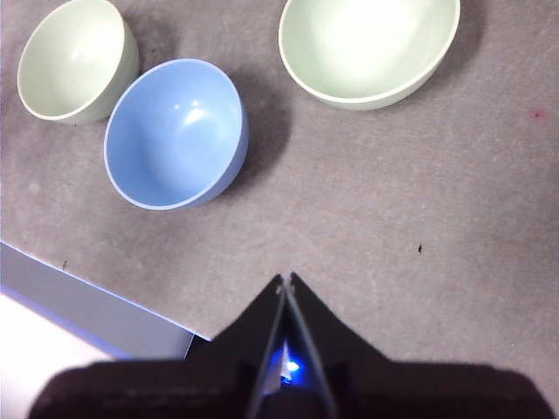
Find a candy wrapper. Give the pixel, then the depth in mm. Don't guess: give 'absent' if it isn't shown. absent
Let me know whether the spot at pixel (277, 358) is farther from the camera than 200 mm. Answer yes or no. No
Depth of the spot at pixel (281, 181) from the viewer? 357 mm
